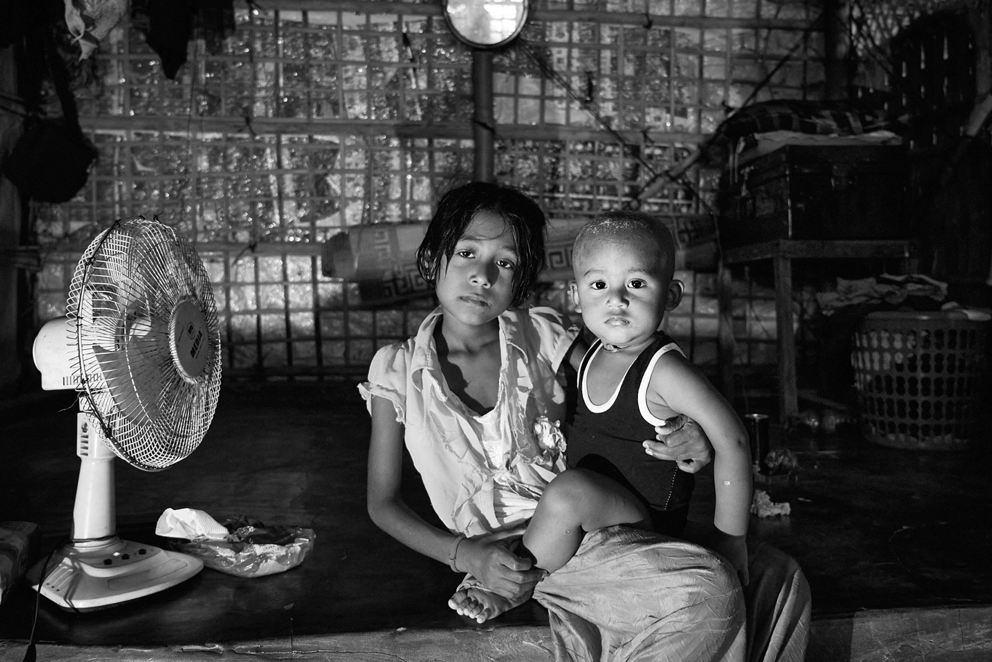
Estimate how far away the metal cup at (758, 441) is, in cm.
293.0
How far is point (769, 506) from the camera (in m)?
2.531
